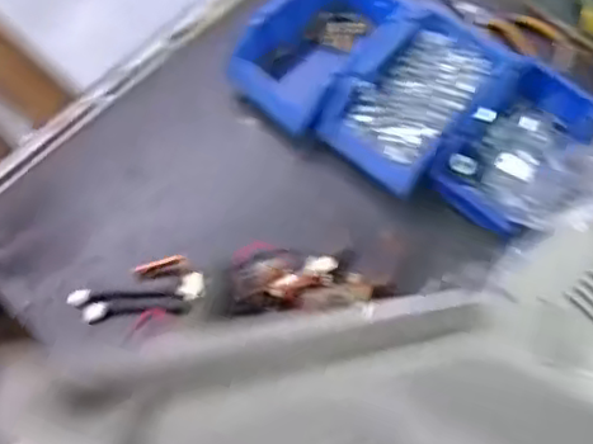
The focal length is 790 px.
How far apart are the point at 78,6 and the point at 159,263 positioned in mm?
347

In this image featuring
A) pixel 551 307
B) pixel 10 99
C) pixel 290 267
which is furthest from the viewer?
pixel 10 99

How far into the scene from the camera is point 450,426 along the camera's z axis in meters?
0.510

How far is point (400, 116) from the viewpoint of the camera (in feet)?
2.630

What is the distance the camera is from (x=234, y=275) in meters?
0.765

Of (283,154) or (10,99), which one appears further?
(10,99)

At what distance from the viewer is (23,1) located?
943 mm

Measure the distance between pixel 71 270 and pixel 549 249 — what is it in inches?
17.75

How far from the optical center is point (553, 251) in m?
0.688

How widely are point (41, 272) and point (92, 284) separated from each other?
0.162 feet

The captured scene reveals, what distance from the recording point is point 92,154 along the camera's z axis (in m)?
0.832

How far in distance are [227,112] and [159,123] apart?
7.3 centimetres

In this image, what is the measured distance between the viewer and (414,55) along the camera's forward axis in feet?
2.629

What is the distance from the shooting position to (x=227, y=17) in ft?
2.860

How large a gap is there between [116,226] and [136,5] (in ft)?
1.003

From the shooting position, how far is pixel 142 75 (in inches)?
33.79

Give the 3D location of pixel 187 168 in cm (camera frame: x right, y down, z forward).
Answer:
(-11.2, -5.6, 82.5)

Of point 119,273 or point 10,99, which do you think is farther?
point 10,99

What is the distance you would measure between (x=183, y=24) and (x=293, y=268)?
313 mm

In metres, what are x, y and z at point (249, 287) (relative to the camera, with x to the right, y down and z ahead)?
(-0.043, 0.060, 0.748)

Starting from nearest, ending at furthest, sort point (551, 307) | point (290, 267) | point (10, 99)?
point (551, 307) < point (290, 267) < point (10, 99)

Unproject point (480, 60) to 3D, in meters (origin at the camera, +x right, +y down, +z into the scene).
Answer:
(0.191, -0.168, 0.806)
